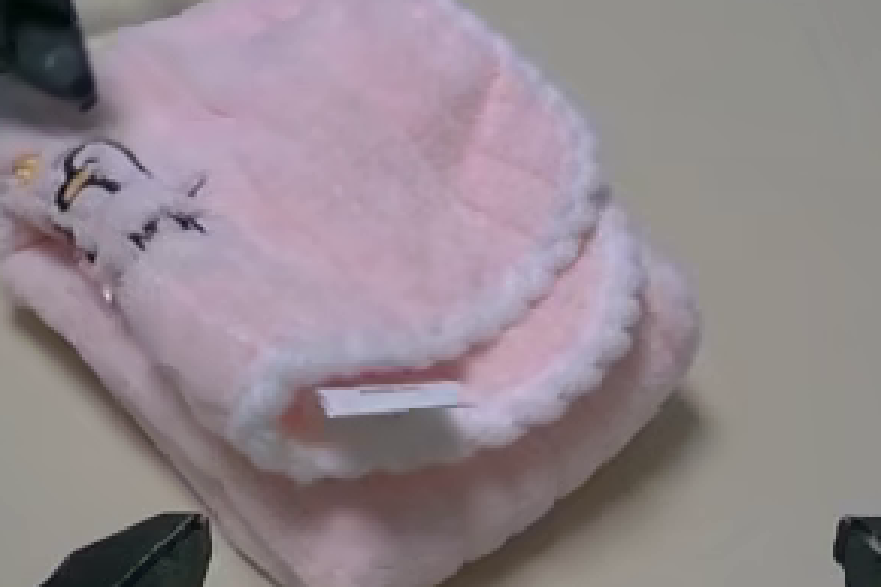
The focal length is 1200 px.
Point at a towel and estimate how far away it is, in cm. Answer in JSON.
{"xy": [349, 276], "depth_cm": 24.6}
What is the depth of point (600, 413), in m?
0.247
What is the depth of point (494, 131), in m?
0.270
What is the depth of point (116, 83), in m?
0.293
